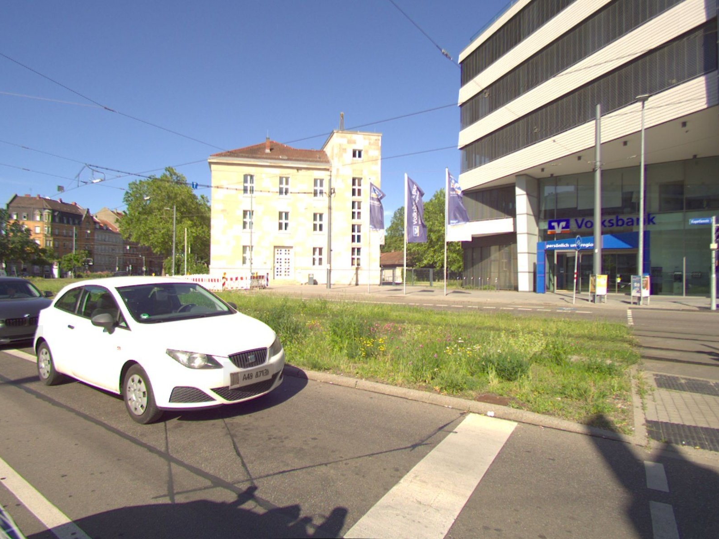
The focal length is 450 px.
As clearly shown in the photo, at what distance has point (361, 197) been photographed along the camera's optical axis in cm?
4647

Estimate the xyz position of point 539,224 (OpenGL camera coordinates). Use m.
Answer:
(13.22, 3.26, -34.18)

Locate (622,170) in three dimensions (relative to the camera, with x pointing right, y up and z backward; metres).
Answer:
(17.46, 6.47, -31.21)

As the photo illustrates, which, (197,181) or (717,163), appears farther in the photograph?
(717,163)

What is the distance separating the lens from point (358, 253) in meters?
46.4

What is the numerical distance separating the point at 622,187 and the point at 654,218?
2.78 m

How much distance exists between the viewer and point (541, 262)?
3158 centimetres

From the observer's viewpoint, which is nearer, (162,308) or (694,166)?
(162,308)

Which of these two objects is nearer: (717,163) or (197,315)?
(197,315)

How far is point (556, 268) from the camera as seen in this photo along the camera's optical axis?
109ft

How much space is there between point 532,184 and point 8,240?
80.7m

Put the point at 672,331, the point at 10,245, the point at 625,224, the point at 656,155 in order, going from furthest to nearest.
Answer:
the point at 10,245 > the point at 625,224 > the point at 656,155 > the point at 672,331

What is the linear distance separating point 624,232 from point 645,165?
16.9 feet

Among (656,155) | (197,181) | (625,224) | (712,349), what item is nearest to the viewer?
(712,349)

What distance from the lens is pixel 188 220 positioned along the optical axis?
223ft

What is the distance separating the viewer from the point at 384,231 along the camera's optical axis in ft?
92.5

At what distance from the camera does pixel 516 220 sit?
35447mm

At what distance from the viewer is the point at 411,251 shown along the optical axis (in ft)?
230

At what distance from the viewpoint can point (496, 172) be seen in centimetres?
3425

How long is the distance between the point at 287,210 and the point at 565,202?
25.5 m

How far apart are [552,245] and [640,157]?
7019 millimetres

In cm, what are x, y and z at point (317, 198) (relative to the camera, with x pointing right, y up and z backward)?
(-446, 725, -4673)

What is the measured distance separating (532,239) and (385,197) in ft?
40.7
